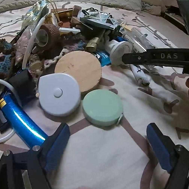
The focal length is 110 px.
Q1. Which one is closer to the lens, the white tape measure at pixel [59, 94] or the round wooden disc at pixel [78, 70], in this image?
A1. The white tape measure.

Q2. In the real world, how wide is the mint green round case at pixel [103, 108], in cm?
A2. 4.4 cm.

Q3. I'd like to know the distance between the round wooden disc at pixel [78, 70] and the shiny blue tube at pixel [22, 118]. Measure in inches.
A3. 3.5 in.

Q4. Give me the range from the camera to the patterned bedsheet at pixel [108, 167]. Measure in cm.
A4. 9.0 cm.

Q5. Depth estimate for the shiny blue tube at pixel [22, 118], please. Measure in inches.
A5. 3.5 in.

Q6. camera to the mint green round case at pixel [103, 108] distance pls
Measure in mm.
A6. 121 mm.

